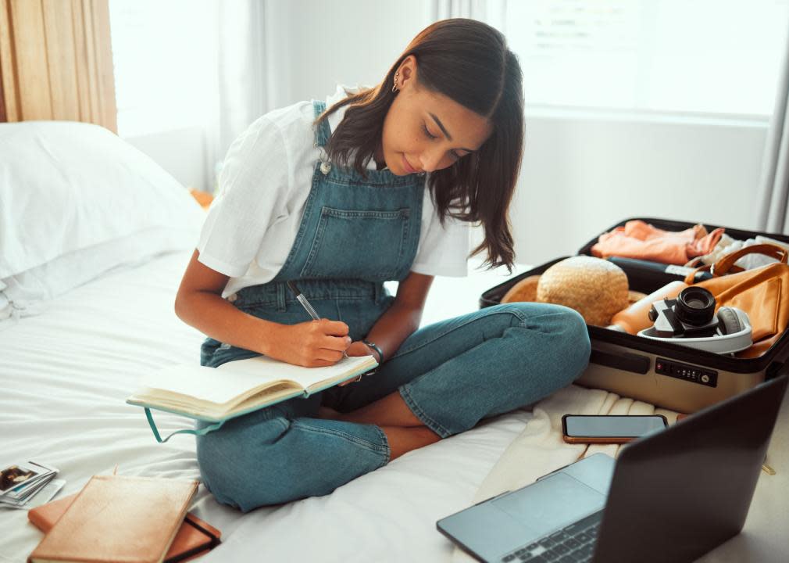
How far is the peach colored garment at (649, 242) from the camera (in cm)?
197.0
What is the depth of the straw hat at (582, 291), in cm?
155.7
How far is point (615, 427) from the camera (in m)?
1.260
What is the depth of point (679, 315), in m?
1.409
